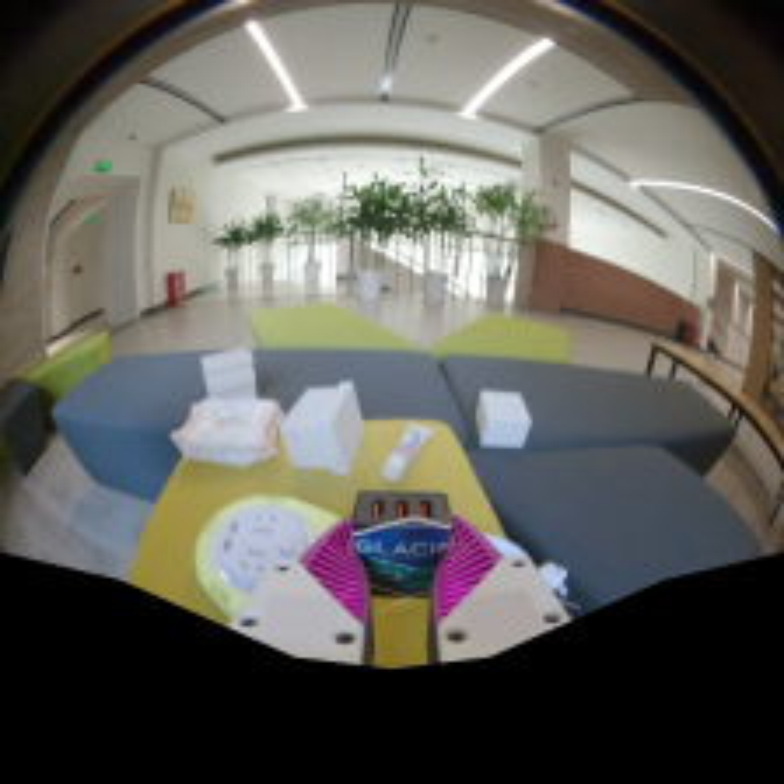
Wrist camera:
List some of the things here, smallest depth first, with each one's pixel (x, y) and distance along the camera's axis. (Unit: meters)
- wooden table: [162, 565]; 0.202 m
- white box: [323, 428]; 0.340 m
- white tube: [411, 439]; 0.407 m
- white box: [502, 418]; 0.492 m
- white box: [229, 372]; 0.534 m
- lime green sofa: [302, 327]; 1.151 m
- lime green sofa: [505, 337]; 1.163 m
- green potted plant: [372, 215]; 3.301 m
- green potted plant: [421, 201]; 3.311 m
- green potted plant: [449, 218]; 3.445 m
- green potted plant: [509, 215]; 3.502 m
- red fire extinguisher box: [176, 281]; 3.799 m
- green potted plant: [232, 236]; 4.775 m
- green potted plant: [264, 229]; 4.847 m
- green potted plant: [313, 218]; 4.905 m

